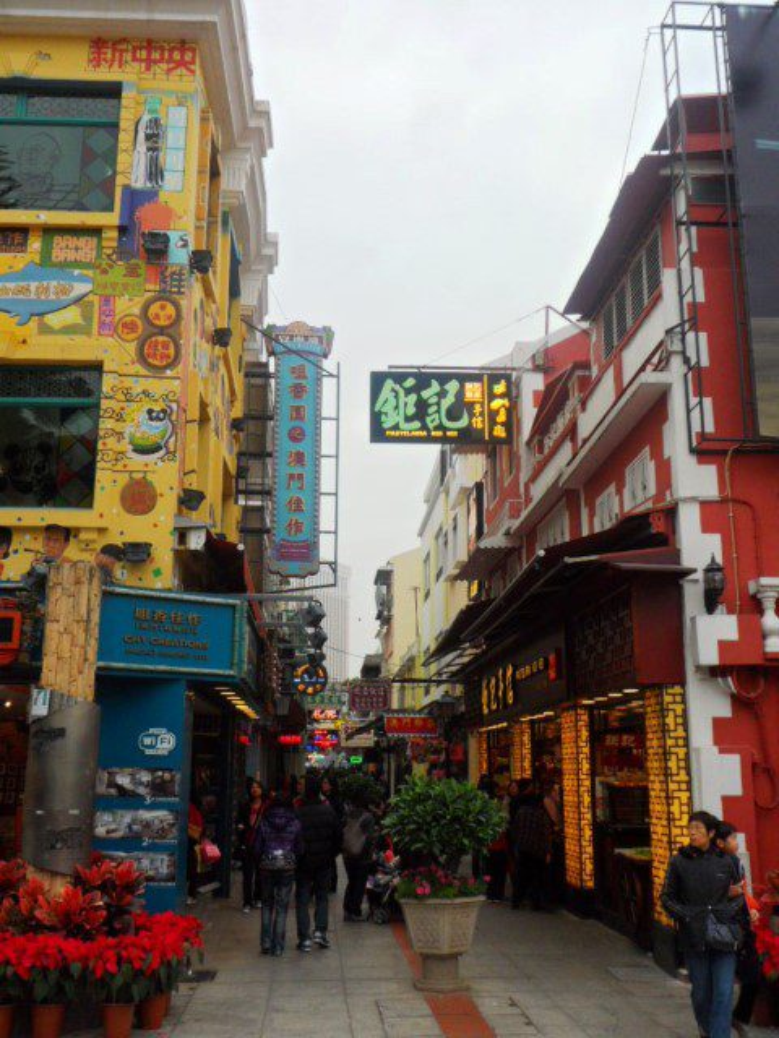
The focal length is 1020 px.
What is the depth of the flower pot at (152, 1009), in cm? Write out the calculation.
Edges: (154, 995), (154, 1031)
True size ≈ 29.3 cm
Apparent size = 1031 - 995 = 36 px
Distance from the camera = focal length * true size / apparent size = 1020 * 29.3 / 36 = 830.2 cm
